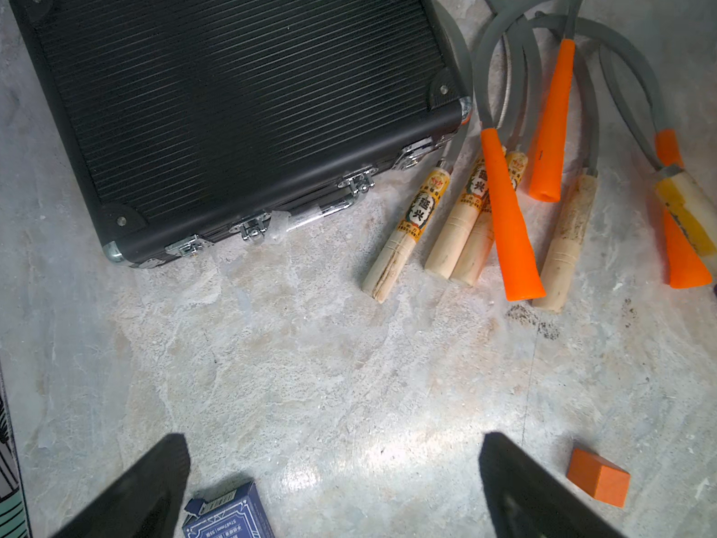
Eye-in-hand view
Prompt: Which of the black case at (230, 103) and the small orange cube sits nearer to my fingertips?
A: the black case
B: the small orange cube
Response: A: the black case

